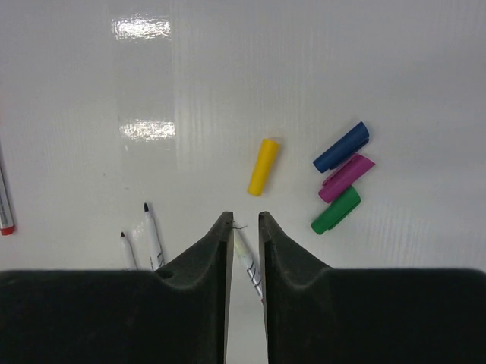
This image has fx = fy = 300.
### Sideways bump of the red cap at x=9, y=230 with the gripper: leading edge is right or left, camera view?
left

### If you subtract the horizontal image position of the red cap at x=9, y=230 from that of the green cap at x=343, y=205, measured from the left edge, is the result positive?
yes

### If someone blew on the green cap at x=343, y=205 from the side facing the middle of the photo, which way would it drift in the image, right or left?
right

### Which is nearer to bumping into the top border of the picture: the green cap at x=343, y=205 or the yellow cap at x=269, y=148?
the yellow cap

### If the picture were flipped upside down, would the yellow cap at x=269, y=148 be below the red cap at x=9, y=230?
yes

